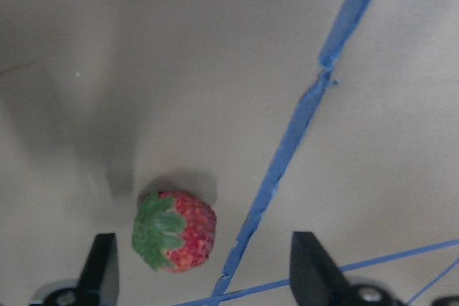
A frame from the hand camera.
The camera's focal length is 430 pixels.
Could you tell me the width of the strawberry? No need to be exact. 31 mm
How far away from the viewer does the strawberry sit? No need to be exact. 157 mm
